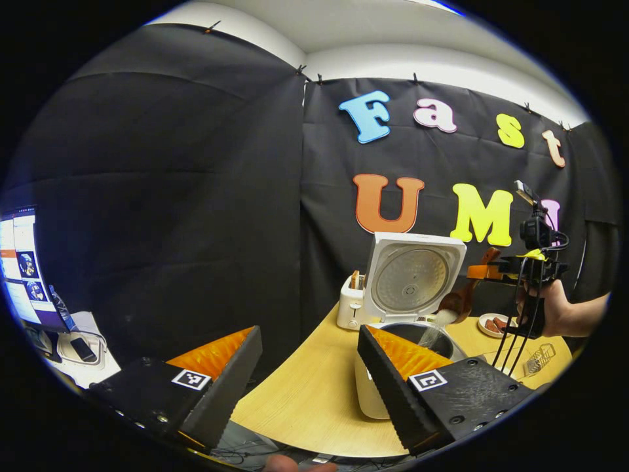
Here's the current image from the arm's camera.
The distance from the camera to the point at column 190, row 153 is 0.53 metres.
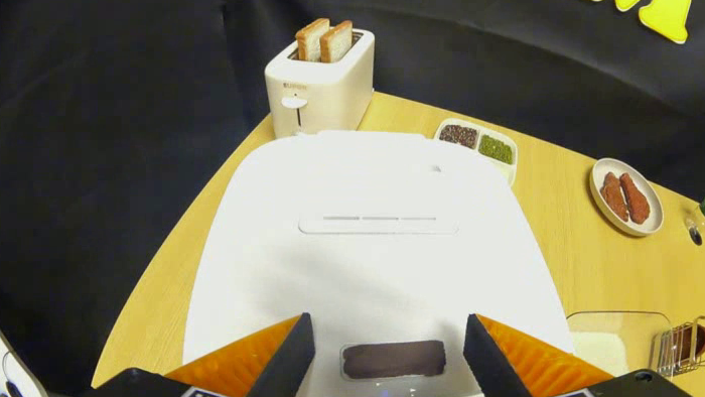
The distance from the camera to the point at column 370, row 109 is 0.61 metres.
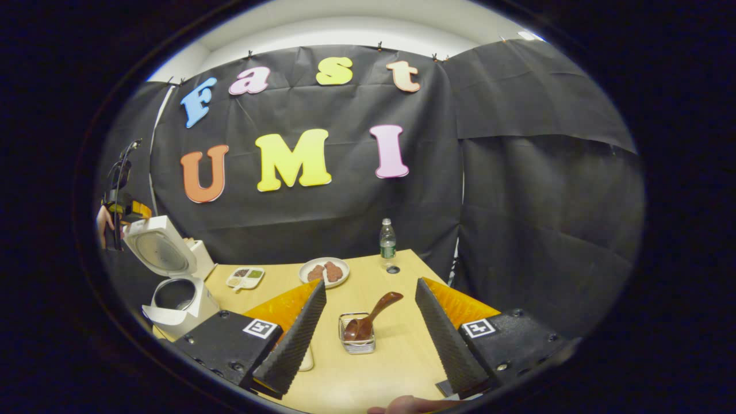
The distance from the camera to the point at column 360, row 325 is 0.32 metres.
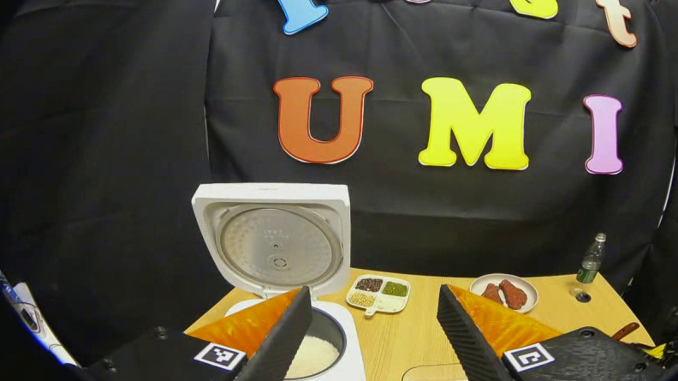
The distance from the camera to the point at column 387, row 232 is 0.84 metres.
